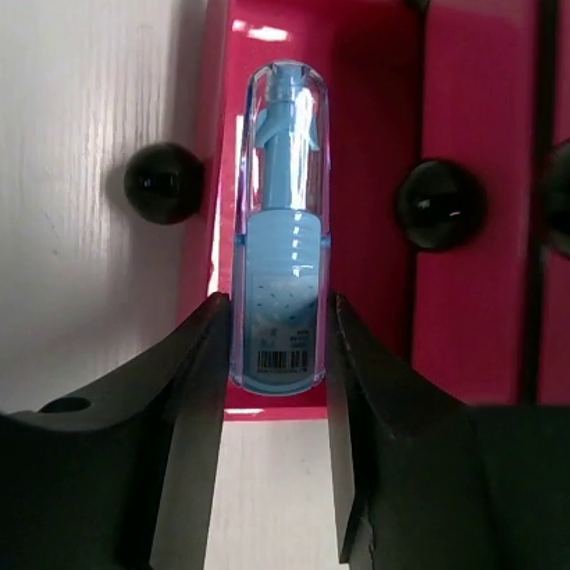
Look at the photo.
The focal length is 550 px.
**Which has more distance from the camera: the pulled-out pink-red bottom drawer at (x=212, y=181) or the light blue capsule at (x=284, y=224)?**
The pulled-out pink-red bottom drawer.

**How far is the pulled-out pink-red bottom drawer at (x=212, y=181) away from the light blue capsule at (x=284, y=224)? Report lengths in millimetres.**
57 millimetres.

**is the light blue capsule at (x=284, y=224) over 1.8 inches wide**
No.

